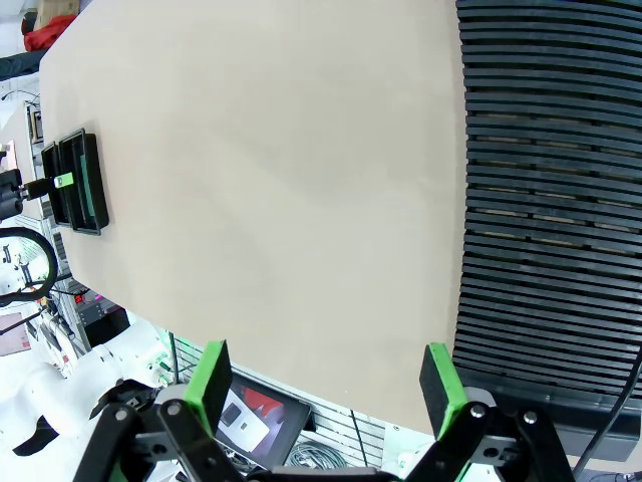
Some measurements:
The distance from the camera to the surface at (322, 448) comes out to 0.671 m.
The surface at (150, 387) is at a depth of 0.864 m.
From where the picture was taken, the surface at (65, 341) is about 1.649 m away.
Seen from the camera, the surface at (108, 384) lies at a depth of 0.755 m.
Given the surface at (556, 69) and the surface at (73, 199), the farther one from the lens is the surface at (73, 199).
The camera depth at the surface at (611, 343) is 0.188 m.
